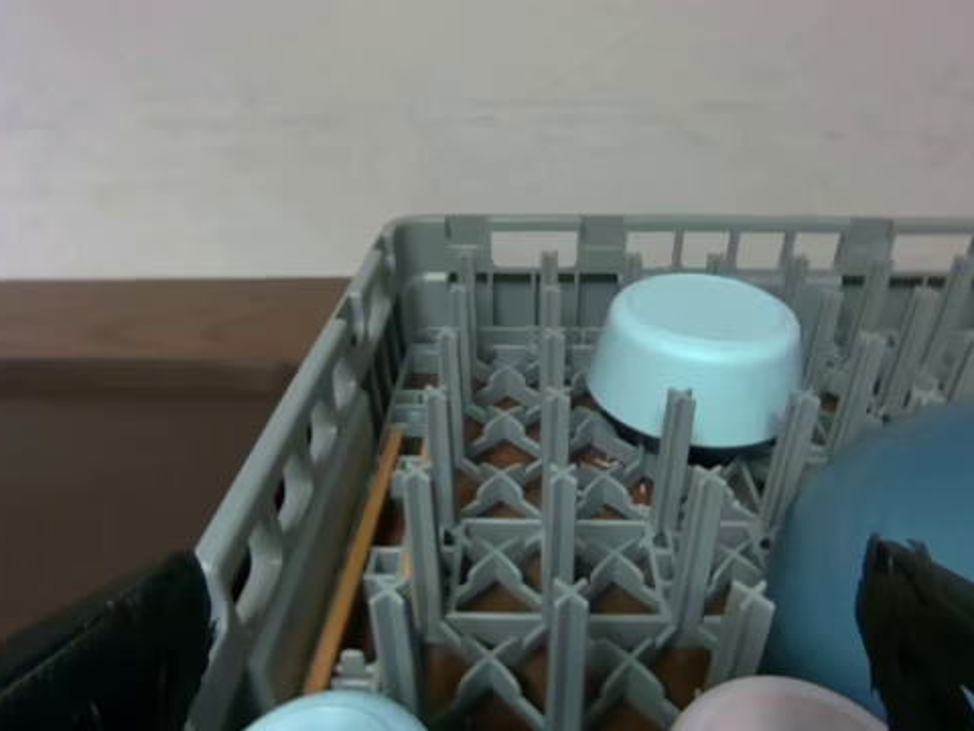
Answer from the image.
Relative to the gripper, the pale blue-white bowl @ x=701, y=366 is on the right.
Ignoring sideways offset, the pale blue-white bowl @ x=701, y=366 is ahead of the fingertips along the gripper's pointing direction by 0.209 metres.
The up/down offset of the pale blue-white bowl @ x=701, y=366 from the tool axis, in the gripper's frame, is 0.059 metres down.
